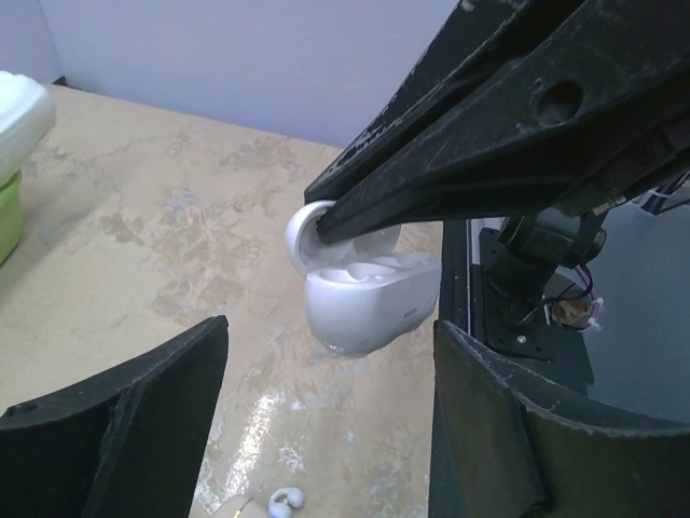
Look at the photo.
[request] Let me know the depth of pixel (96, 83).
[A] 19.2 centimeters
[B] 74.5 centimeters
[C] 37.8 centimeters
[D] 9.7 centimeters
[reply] [B]
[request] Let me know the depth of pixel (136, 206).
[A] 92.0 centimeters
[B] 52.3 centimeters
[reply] [B]
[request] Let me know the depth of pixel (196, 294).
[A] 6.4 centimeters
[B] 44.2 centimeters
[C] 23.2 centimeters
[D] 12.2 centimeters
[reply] [B]
